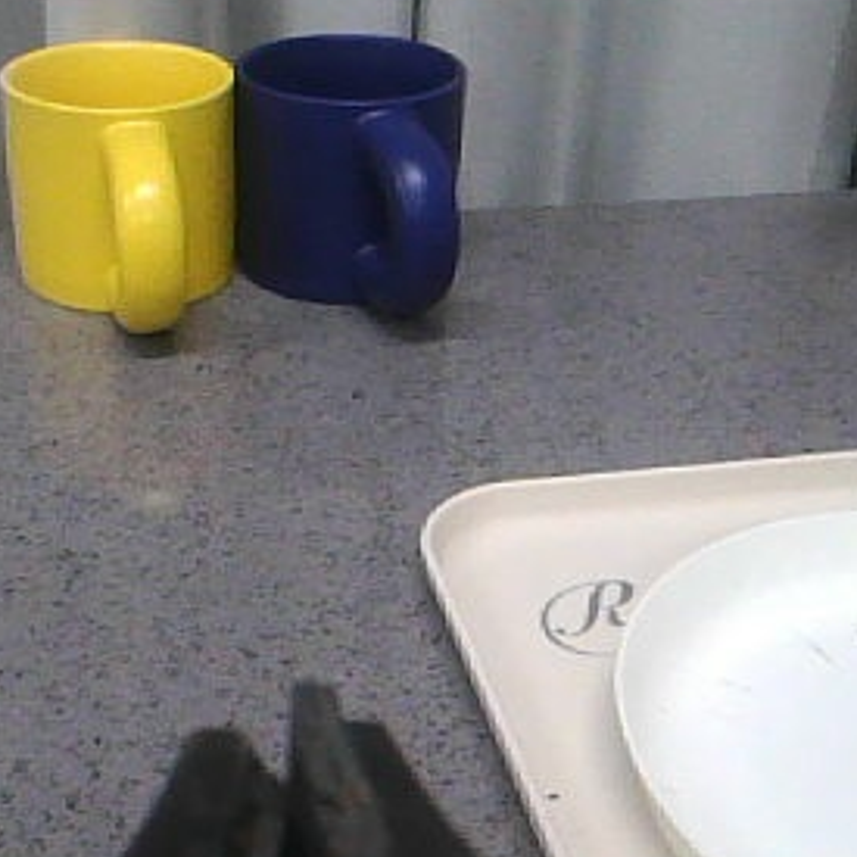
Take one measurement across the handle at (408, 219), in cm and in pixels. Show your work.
True span ~ 7.2 cm
Edges: (406, 316), (411, 114)
Span in pixels = sqrt((411 - 406)**2 + (316 - 114)**2) = 202 px
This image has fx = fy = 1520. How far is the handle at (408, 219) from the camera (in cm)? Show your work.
Distance = focal length * true span / span in pixels = 1520 * 7.2 / 202 = 54.2 cm
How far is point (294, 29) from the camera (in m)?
0.631
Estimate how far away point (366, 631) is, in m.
0.414
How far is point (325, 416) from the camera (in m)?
0.516
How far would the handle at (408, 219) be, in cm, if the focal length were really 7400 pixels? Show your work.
Distance = focal length * true span / span in pixels = 7400 * 7.2 / 202 = 263.8 cm
